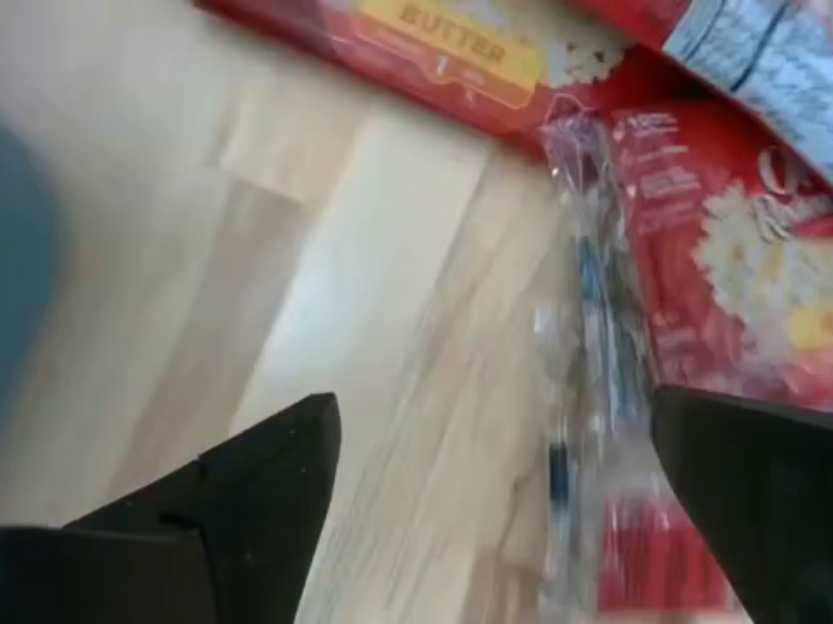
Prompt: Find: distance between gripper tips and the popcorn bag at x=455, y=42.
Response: 135 mm

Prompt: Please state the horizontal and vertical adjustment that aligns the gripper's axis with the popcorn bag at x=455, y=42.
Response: 6 mm to the left, then 78 mm up

